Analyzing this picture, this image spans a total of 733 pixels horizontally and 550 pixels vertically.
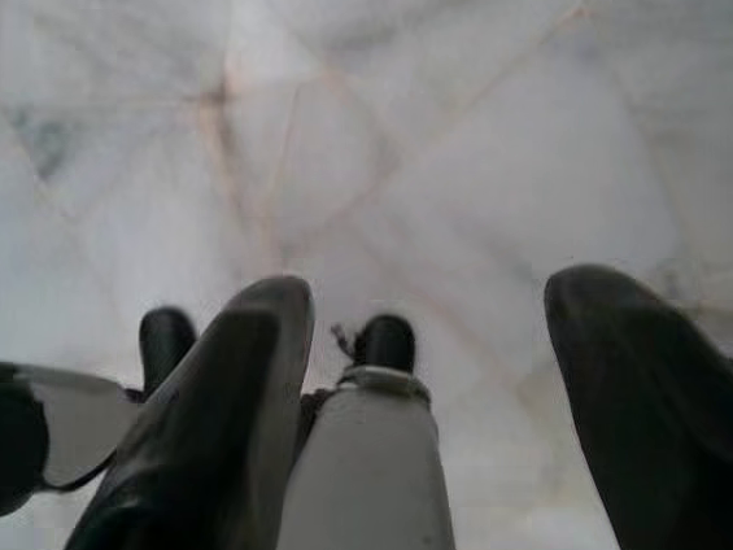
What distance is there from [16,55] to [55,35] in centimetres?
6.6

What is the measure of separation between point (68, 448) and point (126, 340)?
34.8cm

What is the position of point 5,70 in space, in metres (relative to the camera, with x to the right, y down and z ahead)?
(-0.490, -0.277, 0.707)

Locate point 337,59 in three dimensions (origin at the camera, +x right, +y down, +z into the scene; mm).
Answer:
(-36, -267, 644)

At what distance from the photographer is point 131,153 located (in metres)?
0.678

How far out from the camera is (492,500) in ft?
2.119

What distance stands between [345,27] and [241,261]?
0.317 m

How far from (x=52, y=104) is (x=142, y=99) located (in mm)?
129

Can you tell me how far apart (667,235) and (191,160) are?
589 mm

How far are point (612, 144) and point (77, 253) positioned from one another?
0.697 m

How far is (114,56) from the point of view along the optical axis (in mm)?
677

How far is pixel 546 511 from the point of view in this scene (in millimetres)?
634

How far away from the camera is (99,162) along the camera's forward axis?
684mm

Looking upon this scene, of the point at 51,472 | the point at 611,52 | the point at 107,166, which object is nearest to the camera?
the point at 51,472

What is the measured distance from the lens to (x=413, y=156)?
2.092 feet

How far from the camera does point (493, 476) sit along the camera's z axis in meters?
0.644

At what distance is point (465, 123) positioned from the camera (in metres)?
0.630

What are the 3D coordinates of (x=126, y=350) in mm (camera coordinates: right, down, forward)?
(-322, 101, 702)

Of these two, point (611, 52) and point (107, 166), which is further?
point (107, 166)

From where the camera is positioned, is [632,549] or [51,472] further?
[51,472]

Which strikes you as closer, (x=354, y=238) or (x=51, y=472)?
(x=51, y=472)

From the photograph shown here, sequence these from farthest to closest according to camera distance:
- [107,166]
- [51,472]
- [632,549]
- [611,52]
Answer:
[107,166] → [611,52] → [51,472] → [632,549]

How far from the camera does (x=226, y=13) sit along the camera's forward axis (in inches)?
25.98
